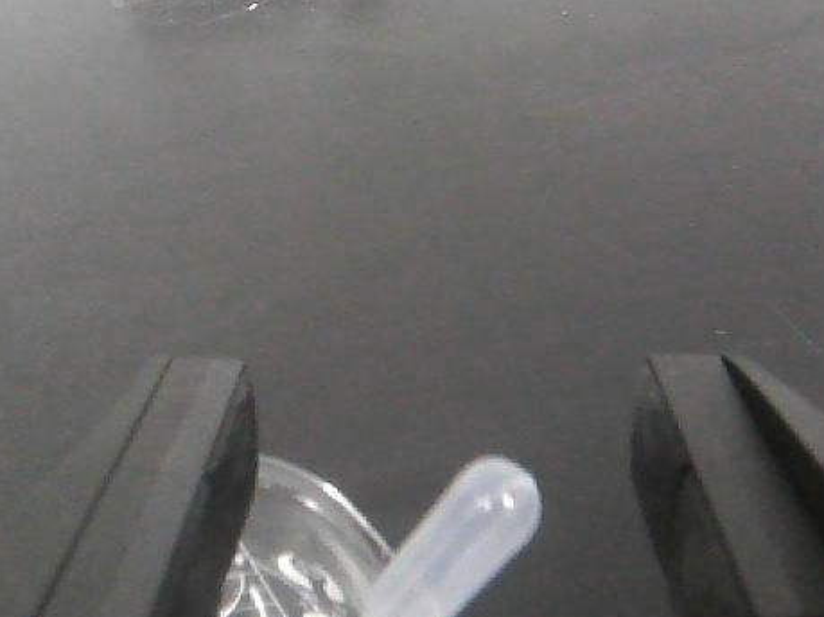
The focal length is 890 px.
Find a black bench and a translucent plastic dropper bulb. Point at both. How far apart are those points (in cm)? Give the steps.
Black bench: at (591, 104), depth ≈ 38.0 cm
Translucent plastic dropper bulb: at (465, 528), depth ≈ 11.8 cm
Offset across the image ≈ 10.0 cm
Depth offset = 38.0 - 11.8 = 26.2 cm
Distance = sqrt(offset across the image^2 + depth offset^2) = sqrt(10.0^2 + 26.2^2) = 28.0 cm
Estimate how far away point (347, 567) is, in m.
0.182
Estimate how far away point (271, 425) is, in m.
0.280
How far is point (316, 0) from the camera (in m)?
0.486
